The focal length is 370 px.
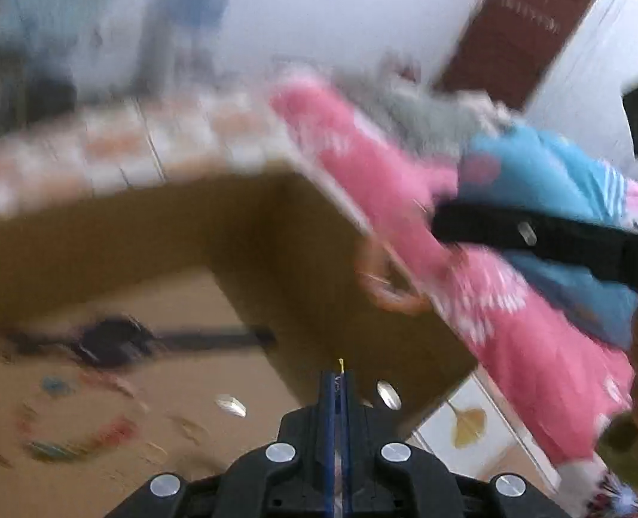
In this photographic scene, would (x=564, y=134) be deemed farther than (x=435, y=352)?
Yes

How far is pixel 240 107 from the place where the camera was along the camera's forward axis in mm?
587

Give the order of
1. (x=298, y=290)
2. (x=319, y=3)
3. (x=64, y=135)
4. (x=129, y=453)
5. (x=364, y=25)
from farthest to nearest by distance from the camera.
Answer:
1. (x=364, y=25)
2. (x=319, y=3)
3. (x=64, y=135)
4. (x=298, y=290)
5. (x=129, y=453)

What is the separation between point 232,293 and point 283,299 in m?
0.049

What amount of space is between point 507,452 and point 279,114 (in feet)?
2.066

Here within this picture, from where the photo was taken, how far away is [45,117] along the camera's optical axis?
0.979 metres

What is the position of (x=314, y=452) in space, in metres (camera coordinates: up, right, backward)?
(-0.047, -0.002, -0.081)

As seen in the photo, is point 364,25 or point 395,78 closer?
point 395,78

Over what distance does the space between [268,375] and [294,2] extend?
2100 millimetres

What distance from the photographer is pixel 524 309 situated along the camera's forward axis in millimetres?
442

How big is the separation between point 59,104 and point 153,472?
1382mm

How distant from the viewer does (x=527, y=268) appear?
0.512 metres

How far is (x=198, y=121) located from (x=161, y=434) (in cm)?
46.6

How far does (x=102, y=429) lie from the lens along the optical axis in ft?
0.676

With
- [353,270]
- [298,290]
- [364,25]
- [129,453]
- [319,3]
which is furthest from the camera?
[364,25]

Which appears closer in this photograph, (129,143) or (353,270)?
(353,270)

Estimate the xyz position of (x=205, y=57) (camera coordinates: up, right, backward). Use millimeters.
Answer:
(984, -552, -1533)

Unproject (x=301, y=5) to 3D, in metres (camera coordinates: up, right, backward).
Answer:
(1.461, -0.121, -1.738)

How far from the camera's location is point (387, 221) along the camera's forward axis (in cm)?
49.8

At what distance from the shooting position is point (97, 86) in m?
1.446

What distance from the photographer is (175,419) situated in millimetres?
236

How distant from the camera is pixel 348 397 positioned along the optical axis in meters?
0.105

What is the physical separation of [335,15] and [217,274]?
2.211 meters
